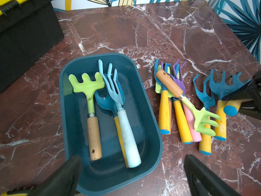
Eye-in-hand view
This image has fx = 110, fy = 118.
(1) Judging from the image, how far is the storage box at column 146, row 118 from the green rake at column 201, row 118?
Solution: About 14.3 centimeters
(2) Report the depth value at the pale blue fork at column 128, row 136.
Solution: About 21.0 centimeters
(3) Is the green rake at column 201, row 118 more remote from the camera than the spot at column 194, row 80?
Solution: No
